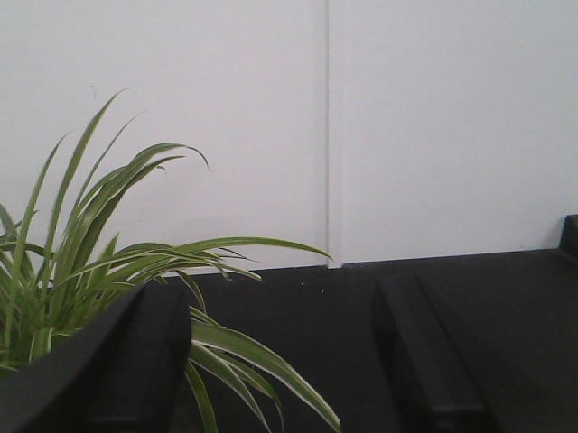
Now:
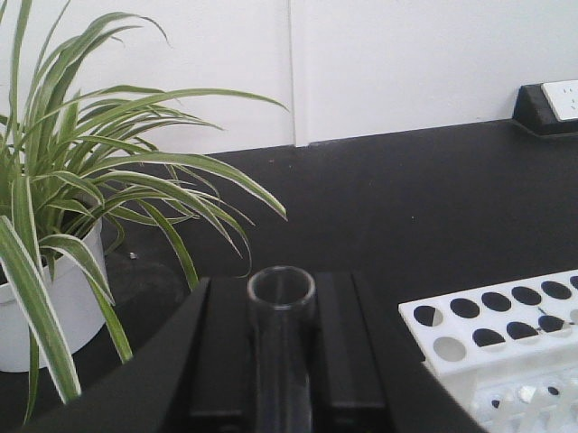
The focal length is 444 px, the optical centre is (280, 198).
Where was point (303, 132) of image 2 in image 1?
[337, 253]
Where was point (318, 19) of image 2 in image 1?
[355, 146]
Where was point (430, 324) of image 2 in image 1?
out of view
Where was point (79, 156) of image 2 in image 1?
[107, 300]
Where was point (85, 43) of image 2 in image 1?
[129, 175]
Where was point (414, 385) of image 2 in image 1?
on the gripper
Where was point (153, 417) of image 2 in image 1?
on the gripper
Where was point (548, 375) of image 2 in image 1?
out of view
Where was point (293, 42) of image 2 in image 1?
[330, 167]
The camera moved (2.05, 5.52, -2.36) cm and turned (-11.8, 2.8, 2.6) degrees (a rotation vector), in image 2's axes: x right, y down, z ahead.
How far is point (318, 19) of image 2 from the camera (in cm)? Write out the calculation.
Same point in image 1: (355, 146)
Lens distortion: small
With the camera's turn undone = (355, 146) rotated by (11.8, -2.8, -2.6) degrees = (331, 47)
Disparity in y = 47 - 19 = 28 px
Pixels from centre = 47 - 198 = -151 px
Depth = (focal length * move down - pixels from centre * move ahead) / disparity = (444 * 5.52 - (-151) * (-2.36)) / 28 = (2450.88 - 356.36) / 28 = 2094.52 / 28 = 74.8 cm
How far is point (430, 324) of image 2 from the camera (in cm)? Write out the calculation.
Same point in image 1: out of view, so can't triangulate
Depth ~ 38.0 cm
